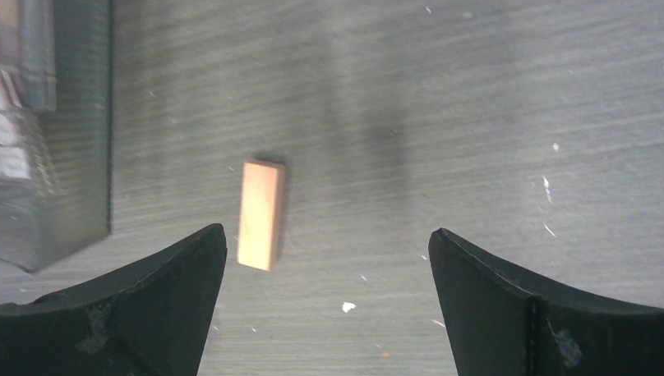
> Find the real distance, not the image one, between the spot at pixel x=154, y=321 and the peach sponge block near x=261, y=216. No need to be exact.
I'd say 152 millimetres.
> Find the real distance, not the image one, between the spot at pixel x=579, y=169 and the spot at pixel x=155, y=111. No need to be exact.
I'd say 280 millimetres.
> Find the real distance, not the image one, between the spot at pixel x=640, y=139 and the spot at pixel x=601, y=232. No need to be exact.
I'd say 56 millimetres.
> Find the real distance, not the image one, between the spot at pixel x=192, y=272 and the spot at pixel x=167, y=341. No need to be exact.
I'd say 23 millimetres.
